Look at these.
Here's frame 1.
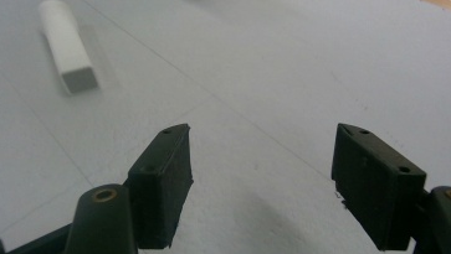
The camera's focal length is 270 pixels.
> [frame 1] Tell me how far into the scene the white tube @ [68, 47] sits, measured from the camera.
18.1 centimeters.
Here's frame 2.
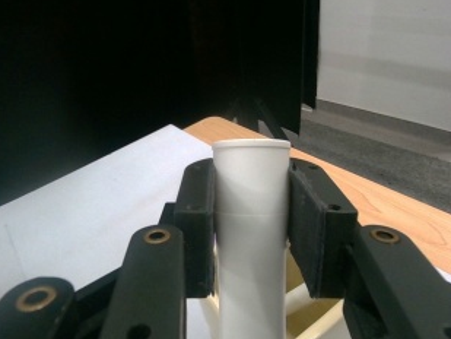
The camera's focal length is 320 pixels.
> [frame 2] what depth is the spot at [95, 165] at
50.4 centimeters.
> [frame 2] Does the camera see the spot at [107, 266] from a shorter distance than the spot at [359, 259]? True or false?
False.
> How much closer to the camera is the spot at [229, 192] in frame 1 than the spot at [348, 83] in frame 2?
150.0 centimeters.
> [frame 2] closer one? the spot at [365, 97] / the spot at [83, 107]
The spot at [83, 107].
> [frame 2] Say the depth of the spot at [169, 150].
51.1 centimeters.
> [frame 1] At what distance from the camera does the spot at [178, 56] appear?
21.4 centimeters.
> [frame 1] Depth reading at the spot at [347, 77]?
20.9 centimeters.
